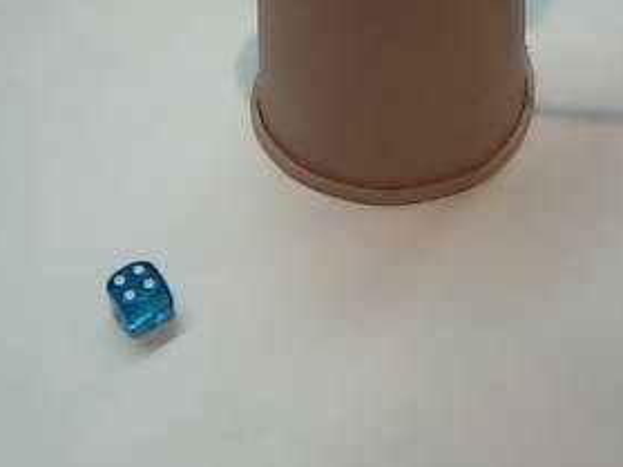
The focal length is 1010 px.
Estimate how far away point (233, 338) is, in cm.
22.3
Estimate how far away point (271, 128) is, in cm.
25.5
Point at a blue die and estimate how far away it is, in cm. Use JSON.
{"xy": [141, 300], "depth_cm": 21.8}
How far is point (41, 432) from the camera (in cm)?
21.2
